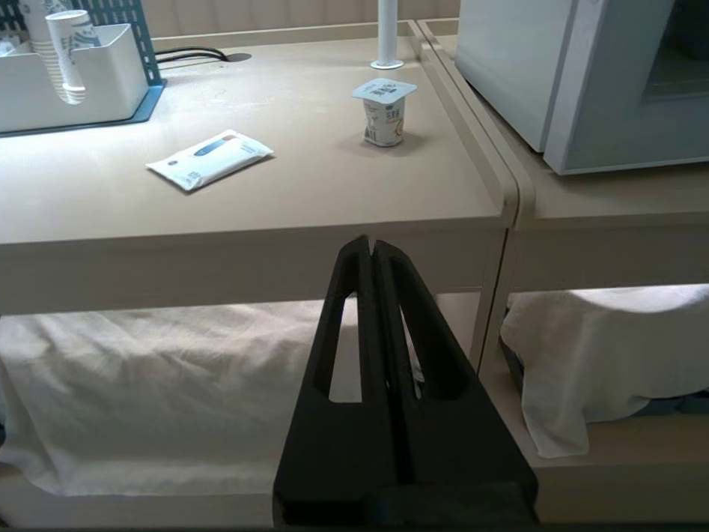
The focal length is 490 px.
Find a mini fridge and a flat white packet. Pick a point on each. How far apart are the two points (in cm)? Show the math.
Mini fridge: at (627, 75), depth ≈ 43.3 cm
Flat white packet: at (210, 158), depth ≈ 58.2 cm
Gap across the image ≈ 41.1 cm
Depth gap = 58.2 - 43.3 = 14.9 cm
Straight-line distance = √(gap across the image² + depth gap²) = √(41.1² + 14.9²) = 43.7 cm
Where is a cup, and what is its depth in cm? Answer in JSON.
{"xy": [382, 112], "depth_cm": 56.4}
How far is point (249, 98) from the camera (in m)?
0.758
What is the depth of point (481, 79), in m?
0.666
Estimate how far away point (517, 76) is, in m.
0.554
